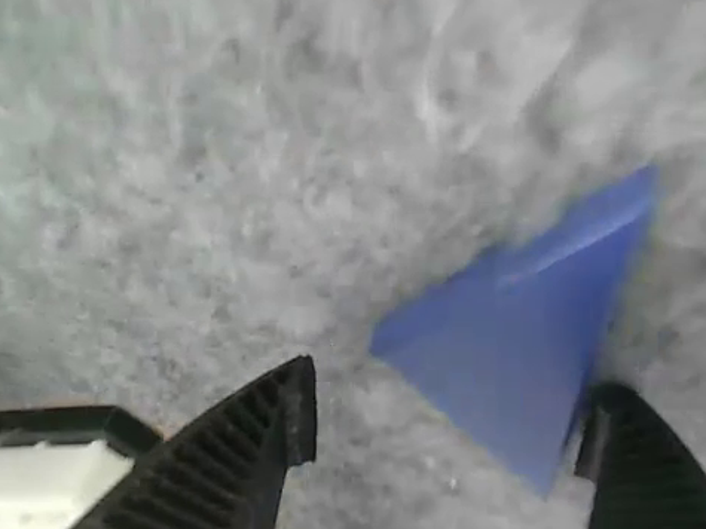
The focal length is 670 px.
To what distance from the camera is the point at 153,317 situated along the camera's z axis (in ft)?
0.408

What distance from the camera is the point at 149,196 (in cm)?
10.7

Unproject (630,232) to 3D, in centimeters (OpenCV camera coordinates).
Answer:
(3.7, -0.4, 8.8)

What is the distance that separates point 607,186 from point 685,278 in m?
0.019

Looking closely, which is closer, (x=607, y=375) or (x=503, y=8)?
(x=503, y=8)

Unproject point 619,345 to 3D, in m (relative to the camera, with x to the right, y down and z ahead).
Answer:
(0.042, 0.013, 0.106)

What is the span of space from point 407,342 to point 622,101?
0.161 feet

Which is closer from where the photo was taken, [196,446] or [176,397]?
[196,446]

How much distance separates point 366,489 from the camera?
5.68 inches

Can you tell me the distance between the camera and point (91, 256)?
0.118 meters

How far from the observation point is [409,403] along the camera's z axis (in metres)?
0.125

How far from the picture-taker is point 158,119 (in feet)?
0.322

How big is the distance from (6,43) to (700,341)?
0.111 meters

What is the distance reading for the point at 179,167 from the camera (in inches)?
4.04

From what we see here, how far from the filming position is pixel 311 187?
0.327 feet

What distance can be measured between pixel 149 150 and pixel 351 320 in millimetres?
42

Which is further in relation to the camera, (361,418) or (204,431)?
(361,418)

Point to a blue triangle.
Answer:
(517,349)
